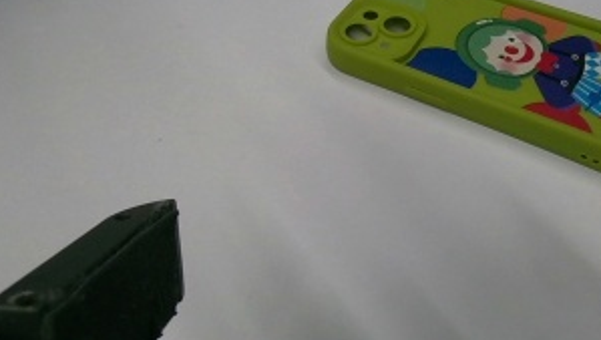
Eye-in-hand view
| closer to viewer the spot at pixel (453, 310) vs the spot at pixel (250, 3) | the spot at pixel (453, 310) |
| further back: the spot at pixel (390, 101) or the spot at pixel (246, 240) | the spot at pixel (390, 101) |
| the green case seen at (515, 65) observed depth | 0.178 m |
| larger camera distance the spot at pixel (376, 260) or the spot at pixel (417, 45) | the spot at pixel (417, 45) |
